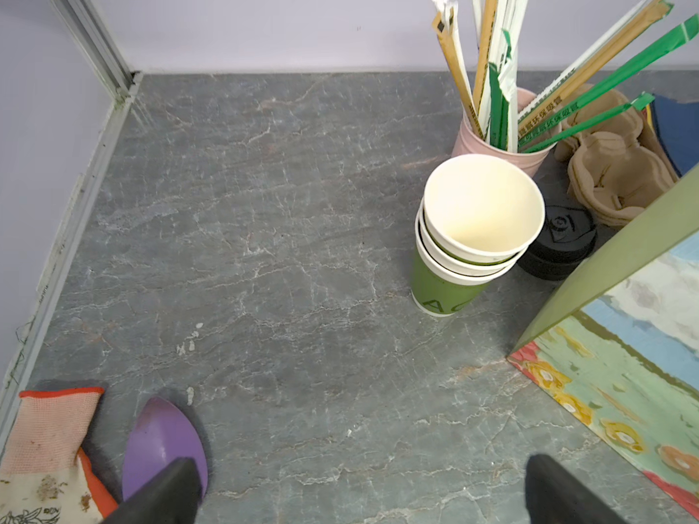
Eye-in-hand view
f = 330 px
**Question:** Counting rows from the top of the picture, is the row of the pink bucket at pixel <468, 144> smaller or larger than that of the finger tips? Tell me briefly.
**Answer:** The row number is smaller for the pink bucket at pixel <468, 144>.

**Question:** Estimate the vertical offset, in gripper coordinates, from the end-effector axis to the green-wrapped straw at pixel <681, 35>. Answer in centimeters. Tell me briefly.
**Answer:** It's 13.6cm up in the gripper's frame.

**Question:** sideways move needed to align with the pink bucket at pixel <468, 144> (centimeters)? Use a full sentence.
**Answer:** Centering the tool tip on the pink bucket at pixel <468, 144> calls for a sideways translation of 11.7cm to the right.

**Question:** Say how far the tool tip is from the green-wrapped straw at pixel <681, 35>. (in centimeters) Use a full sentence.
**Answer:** The distance from the fingertips to the green-wrapped straw at pixel <681, 35> is 36.4cm.

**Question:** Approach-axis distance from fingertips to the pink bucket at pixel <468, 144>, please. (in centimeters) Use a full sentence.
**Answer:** The approach depth from the fingertips to the pink bucket at pixel <468, 144> is about 29.2cm.

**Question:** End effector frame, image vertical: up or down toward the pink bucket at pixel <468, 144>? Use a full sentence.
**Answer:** As shown by the wrist cam, the gripper reaches the pink bucket at pixel <468, 144> in aim by moving up.

